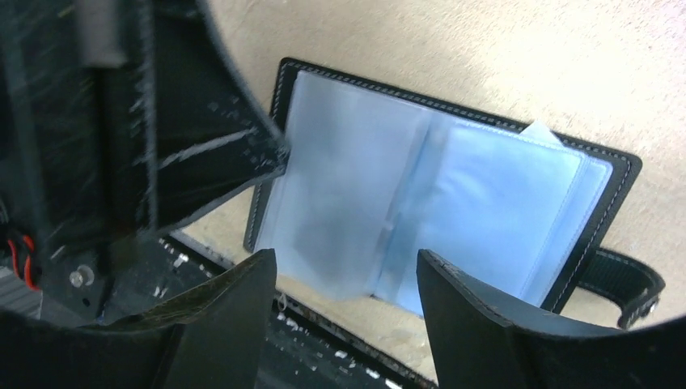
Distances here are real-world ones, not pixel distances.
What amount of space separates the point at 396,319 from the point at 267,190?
0.097 meters

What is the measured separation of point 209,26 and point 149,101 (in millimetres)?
29

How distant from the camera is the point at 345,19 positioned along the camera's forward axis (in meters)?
0.156

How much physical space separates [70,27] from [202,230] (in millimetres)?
156

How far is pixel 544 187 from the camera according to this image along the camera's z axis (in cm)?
14.5

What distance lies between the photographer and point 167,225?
0.107m

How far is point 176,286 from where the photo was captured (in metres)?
0.217

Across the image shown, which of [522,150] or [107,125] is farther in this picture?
[522,150]

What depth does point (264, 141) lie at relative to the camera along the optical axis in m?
0.146

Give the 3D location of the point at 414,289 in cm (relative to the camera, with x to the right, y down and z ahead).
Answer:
(3.2, 4.5, 17.4)

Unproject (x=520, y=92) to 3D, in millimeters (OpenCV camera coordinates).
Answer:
(72, -45, 146)

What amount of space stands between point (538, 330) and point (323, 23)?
5.86 inches

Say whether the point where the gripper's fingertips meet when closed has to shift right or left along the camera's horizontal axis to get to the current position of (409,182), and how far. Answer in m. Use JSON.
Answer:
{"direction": "right", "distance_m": 0.029}

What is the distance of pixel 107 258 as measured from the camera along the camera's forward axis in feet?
0.265

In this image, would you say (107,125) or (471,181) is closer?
(107,125)

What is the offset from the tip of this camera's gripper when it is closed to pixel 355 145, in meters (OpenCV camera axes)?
(0.005, -0.051, 0.014)

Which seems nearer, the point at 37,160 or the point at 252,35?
the point at 37,160

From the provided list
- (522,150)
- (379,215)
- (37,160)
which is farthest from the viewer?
(379,215)

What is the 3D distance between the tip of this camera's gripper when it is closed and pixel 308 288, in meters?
0.061

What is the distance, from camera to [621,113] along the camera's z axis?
139 mm

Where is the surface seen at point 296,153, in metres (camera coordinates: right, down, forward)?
(-0.026, -0.022, 0.171)

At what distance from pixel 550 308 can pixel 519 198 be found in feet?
0.175

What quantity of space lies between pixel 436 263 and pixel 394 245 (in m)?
0.048

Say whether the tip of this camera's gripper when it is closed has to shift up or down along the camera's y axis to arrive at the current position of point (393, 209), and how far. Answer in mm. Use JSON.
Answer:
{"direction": "up", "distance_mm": 21}

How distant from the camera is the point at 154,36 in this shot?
92 millimetres

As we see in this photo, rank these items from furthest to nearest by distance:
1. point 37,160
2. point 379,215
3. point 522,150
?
point 379,215, point 522,150, point 37,160

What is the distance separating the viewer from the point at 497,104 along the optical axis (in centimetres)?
15.0
